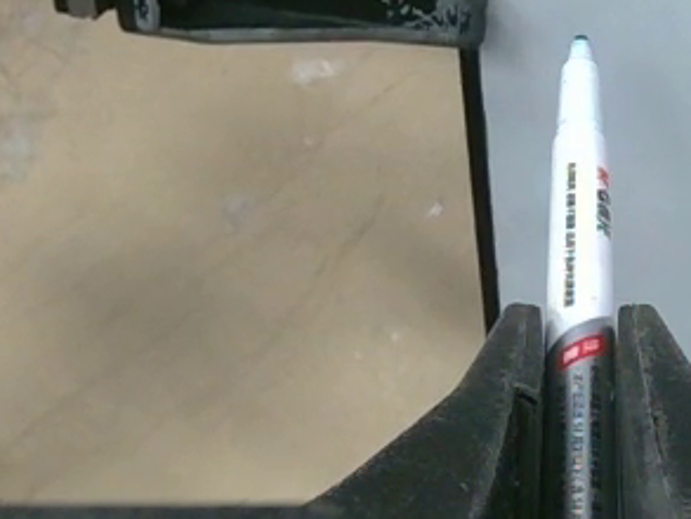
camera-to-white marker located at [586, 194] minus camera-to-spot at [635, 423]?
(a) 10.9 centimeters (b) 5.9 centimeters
(b)
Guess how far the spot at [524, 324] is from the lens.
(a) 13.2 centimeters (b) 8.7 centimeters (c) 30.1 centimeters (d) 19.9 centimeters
(a)
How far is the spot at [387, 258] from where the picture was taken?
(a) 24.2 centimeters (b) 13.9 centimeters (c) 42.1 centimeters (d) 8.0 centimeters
(c)
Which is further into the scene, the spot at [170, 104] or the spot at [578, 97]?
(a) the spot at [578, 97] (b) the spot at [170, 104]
(b)
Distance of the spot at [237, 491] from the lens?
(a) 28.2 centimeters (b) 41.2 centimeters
(b)
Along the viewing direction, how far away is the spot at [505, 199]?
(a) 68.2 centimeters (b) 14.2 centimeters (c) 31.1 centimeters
(c)
